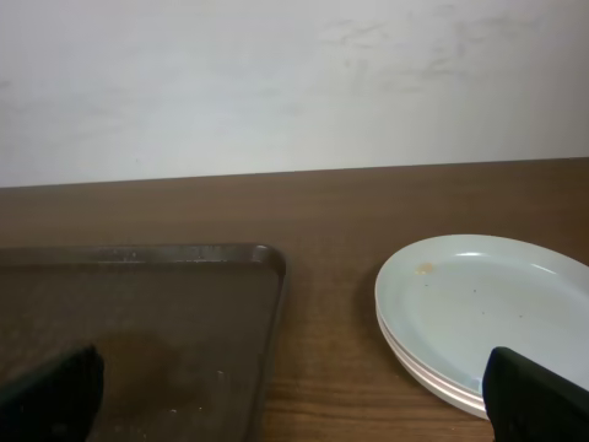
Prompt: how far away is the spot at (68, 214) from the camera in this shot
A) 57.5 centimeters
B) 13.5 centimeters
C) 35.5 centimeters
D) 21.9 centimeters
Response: A

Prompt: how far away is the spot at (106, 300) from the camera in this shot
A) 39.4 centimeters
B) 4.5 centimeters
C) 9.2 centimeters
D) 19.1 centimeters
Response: A

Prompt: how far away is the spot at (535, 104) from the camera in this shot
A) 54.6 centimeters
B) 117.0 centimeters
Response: A

